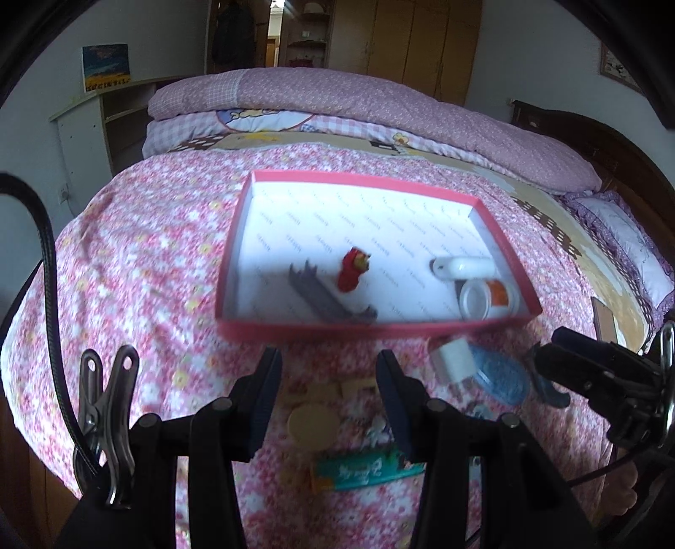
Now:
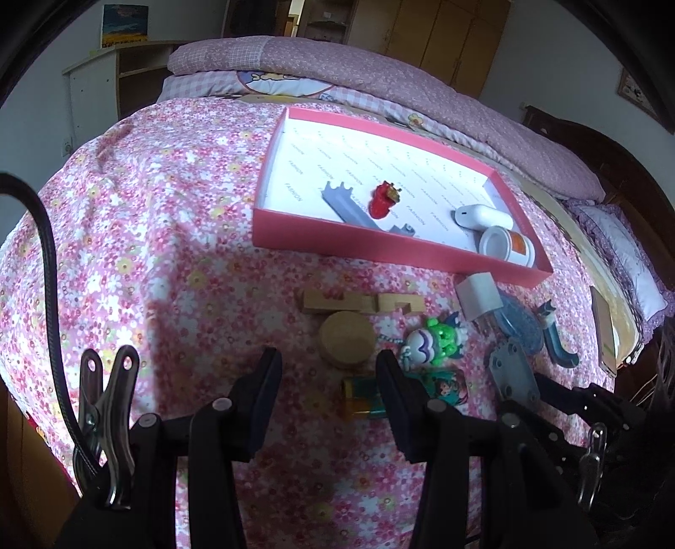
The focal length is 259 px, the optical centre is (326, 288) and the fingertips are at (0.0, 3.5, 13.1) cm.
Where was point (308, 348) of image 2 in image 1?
[279, 434]
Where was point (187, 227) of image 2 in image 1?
[165, 327]
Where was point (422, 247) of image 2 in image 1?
[387, 330]
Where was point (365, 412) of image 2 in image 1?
[330, 489]
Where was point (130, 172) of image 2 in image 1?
[112, 256]
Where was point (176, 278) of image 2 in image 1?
[163, 380]
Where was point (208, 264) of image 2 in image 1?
[189, 362]
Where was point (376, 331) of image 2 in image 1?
[343, 413]
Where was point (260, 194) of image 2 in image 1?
[226, 288]
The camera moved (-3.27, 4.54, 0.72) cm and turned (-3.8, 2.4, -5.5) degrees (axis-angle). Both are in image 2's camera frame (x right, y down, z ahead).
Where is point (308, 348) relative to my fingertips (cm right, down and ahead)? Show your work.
Match in image 1: (279, 434)
Lens distortion: too large to triangulate
Estimated depth ≈ 13.7 cm
Right of the camera = (x − centre x) × depth ÷ focal length = (308 − 326) × 13.7 ÷ 259 = -1.0 cm
Down from the camera = (y − centre y) × depth ÷ focal length = (348 − 288) × 13.7 ÷ 259 = 3.2 cm
From the fingertips = (right, down, depth) − fingertips = (-1.0, 3.2, 13.7) − (0.0, 3.5, 13.1) = (-1.0, -0.3, 0.6) cm
Between the fingers? maybe
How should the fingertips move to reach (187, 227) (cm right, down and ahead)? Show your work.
Match in image 1: (165, 327)
Lens distortion: too large to triangulate
Estimated depth ≈ 14.8 cm
Right of the camera ≈ -9.1 cm
Down from the camera ≈ -4.0 cm
From the fingertips = (right, down, depth) − fingertips = (-9.1, -4.0, 14.8) − (0.0, 3.5, 13.1) = (-9.1, -7.5, 1.7) cm
Between the fingers? no
